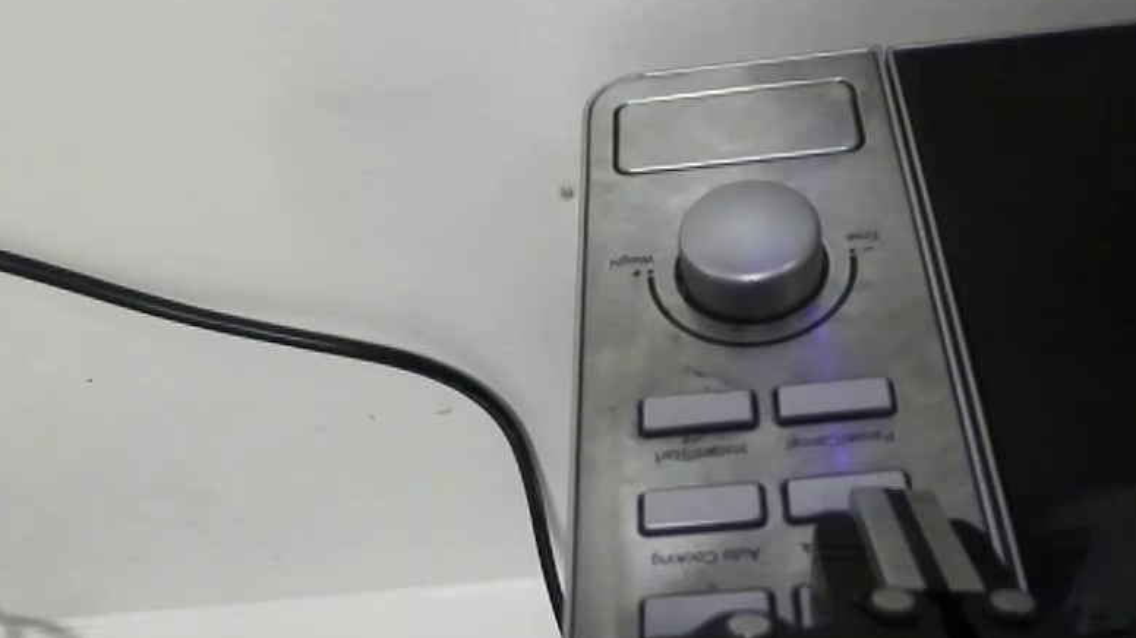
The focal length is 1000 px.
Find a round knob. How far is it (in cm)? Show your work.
Location: (748, 249)
Edges: (677, 251), (826, 251)
Span in pixels = 826 - 677 = 149 px
Physical span ~ 3.1 cm
Depth = focal length * physical span / span in pixels = 1000 * 3.1 / 149 = 20.8 cm
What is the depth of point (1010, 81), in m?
0.25
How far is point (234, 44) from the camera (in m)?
0.27
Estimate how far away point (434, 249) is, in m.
0.33
